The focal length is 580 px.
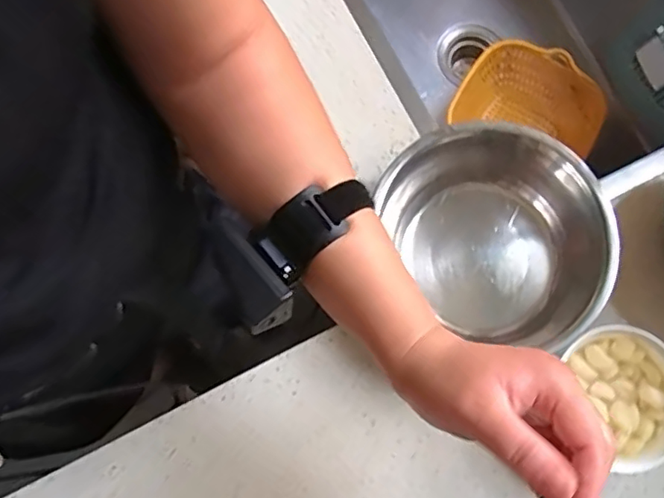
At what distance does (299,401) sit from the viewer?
57.8 centimetres

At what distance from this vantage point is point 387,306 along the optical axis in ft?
1.16

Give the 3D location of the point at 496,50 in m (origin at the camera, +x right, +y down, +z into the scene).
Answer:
(0.242, -0.290, 0.835)

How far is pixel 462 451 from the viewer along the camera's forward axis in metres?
0.56

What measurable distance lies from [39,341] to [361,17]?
49.3 cm

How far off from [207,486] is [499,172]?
0.42m

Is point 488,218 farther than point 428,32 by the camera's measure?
No

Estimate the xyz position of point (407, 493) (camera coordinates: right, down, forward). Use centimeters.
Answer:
(7.3, 23.5, 54.8)

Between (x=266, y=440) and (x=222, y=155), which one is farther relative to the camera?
(x=266, y=440)

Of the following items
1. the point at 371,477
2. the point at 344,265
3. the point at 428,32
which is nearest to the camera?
the point at 344,265

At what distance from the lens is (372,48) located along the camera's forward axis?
0.67 m

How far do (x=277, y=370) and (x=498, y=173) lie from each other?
0.976 ft

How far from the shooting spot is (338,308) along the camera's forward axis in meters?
0.37

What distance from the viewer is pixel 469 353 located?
32.9 centimetres

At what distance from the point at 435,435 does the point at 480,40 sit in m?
0.63

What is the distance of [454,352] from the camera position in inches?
13.07

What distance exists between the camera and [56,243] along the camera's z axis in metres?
0.33

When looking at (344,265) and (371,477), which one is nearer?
(344,265)

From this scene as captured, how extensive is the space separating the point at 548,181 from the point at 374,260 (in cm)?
31.2

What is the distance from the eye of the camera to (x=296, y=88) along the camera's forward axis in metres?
0.38

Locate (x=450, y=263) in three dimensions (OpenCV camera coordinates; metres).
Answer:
(0.125, 0.015, 0.600)

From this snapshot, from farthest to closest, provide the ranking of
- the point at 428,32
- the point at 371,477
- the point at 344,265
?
the point at 428,32 → the point at 371,477 → the point at 344,265

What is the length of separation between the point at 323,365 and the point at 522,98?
1.765 feet
